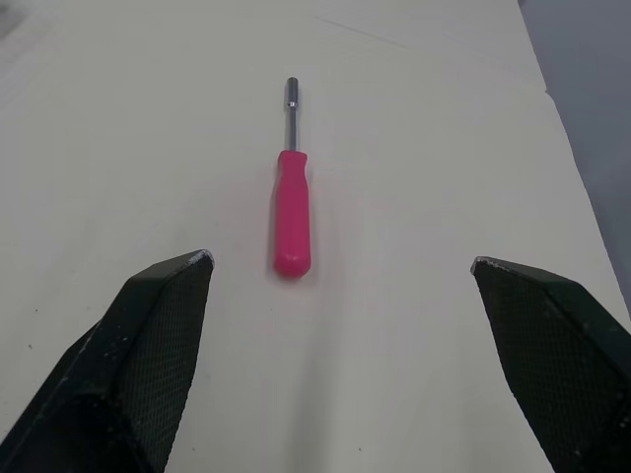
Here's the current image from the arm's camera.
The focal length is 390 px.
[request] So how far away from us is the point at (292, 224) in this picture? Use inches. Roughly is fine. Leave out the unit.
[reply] 8
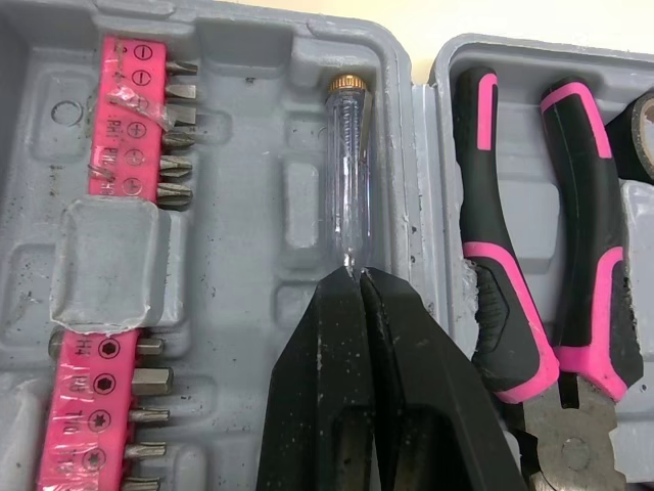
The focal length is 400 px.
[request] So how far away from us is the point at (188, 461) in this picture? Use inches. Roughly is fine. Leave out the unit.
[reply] 4
